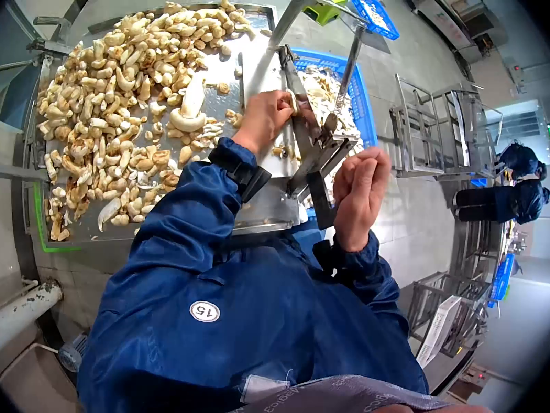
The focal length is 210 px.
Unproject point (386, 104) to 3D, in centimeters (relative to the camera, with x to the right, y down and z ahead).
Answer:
(100.3, -88.1, 152.6)

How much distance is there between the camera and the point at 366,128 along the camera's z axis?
2.351 feet

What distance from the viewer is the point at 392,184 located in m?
1.481

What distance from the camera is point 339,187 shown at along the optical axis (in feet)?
0.907

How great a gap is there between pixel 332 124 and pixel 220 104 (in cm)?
23.2

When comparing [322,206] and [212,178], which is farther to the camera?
[322,206]

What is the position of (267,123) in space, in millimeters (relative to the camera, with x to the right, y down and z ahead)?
(-11, -133, 325)

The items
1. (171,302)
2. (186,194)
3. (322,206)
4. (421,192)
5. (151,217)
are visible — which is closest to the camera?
(171,302)

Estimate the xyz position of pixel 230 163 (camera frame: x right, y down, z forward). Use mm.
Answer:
(-67, -66, 315)

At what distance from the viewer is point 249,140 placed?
329 mm

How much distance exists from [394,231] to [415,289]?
77.8 centimetres

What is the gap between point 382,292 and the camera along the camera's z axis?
1.049 feet

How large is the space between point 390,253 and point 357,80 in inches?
54.48

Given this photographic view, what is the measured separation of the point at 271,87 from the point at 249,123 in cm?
15.2

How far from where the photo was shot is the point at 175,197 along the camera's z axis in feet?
0.938

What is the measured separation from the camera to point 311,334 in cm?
19.3

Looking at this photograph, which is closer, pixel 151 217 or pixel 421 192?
pixel 151 217

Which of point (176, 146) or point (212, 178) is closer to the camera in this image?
point (212, 178)

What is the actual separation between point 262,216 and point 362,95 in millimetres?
634

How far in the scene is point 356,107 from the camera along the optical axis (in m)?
0.743

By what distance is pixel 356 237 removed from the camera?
0.883 feet

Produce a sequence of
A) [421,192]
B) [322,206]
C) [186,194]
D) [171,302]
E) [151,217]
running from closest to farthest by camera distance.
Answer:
1. [171,302]
2. [151,217]
3. [186,194]
4. [322,206]
5. [421,192]

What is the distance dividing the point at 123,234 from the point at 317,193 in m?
0.373
